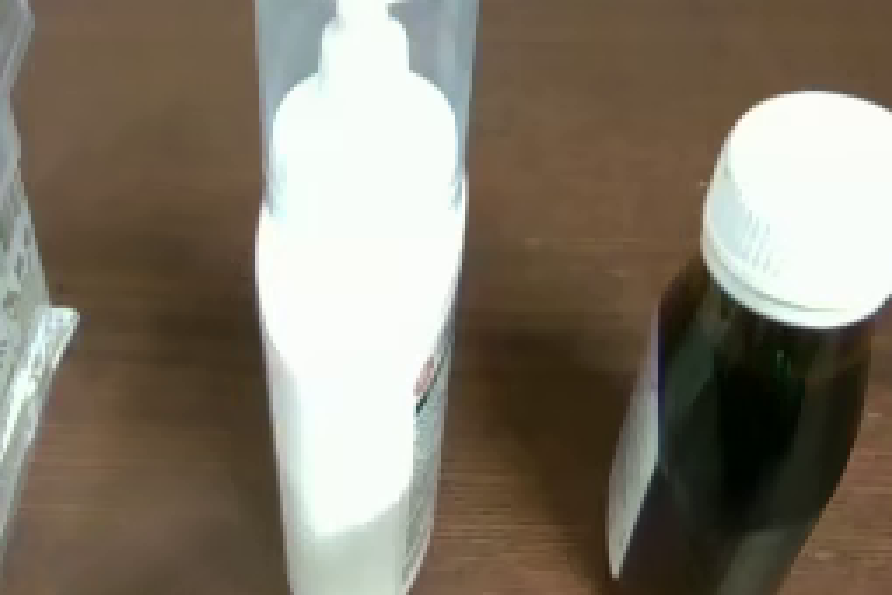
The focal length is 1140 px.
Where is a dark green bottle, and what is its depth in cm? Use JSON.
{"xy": [820, 211], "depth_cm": 15.4}
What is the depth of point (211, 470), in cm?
25.6
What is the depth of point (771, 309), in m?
0.16
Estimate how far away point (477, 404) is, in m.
0.27
